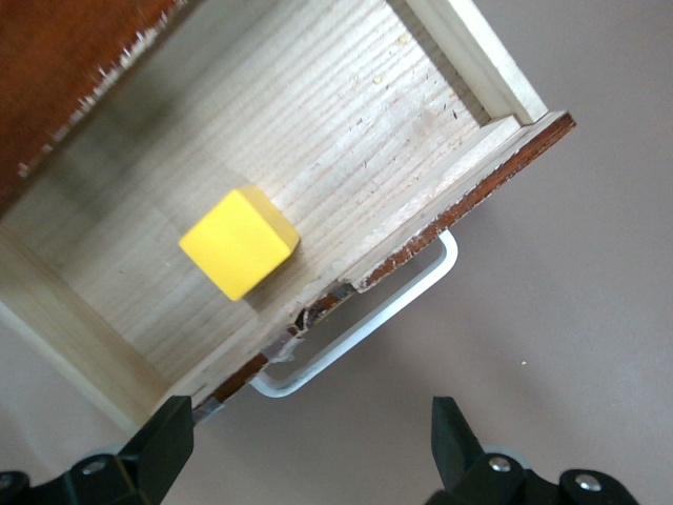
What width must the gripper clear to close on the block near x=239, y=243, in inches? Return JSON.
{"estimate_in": 2.4}
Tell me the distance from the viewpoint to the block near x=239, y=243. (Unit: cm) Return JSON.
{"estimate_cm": 23.7}
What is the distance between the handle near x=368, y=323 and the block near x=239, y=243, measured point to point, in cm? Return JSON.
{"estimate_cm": 9.9}
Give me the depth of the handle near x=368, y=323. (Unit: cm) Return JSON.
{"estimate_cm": 27.0}
